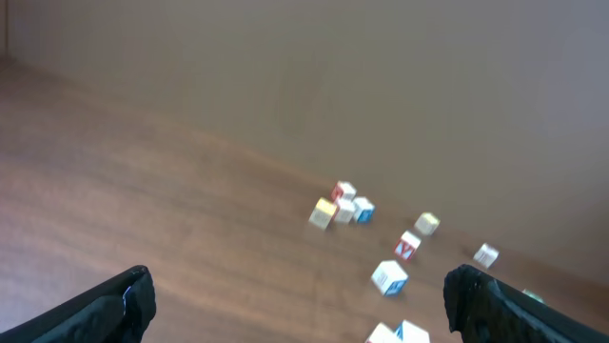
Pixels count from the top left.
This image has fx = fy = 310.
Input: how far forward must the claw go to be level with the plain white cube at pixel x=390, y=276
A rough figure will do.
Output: 23 centimeters
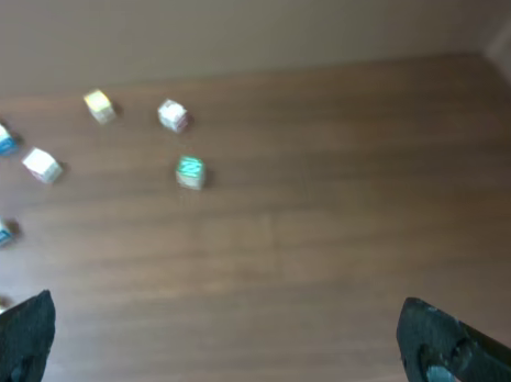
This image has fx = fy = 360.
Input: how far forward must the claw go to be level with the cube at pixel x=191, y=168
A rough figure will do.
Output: 39 centimeters
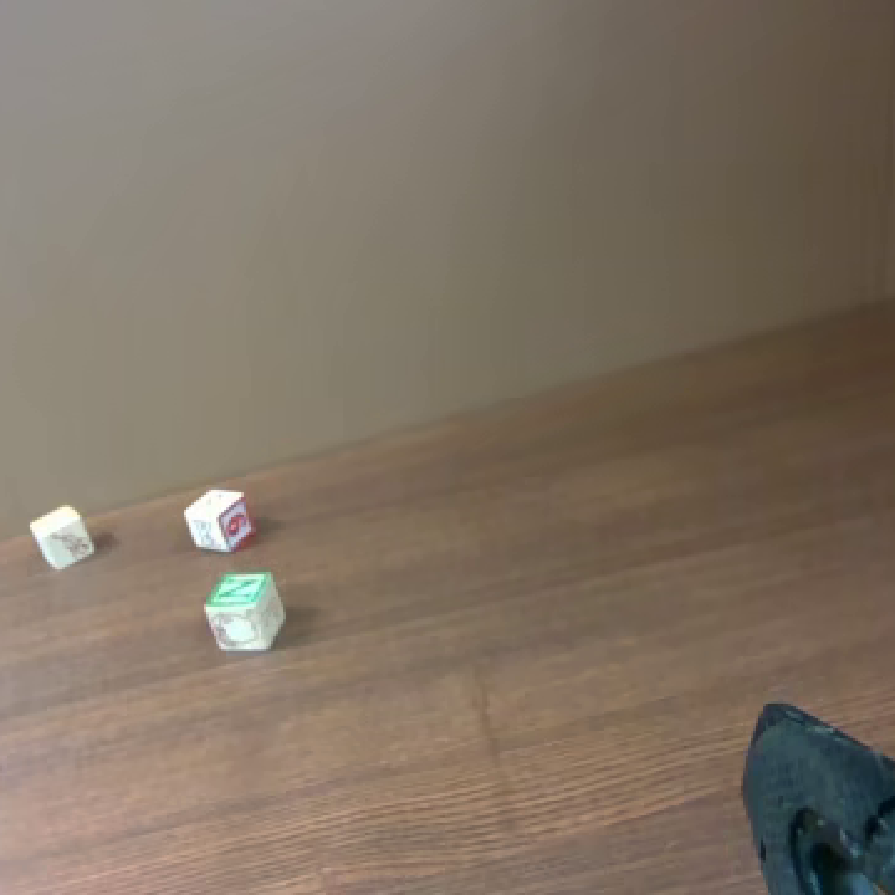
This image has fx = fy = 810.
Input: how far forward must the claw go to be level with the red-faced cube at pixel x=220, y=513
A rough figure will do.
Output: 38 centimeters
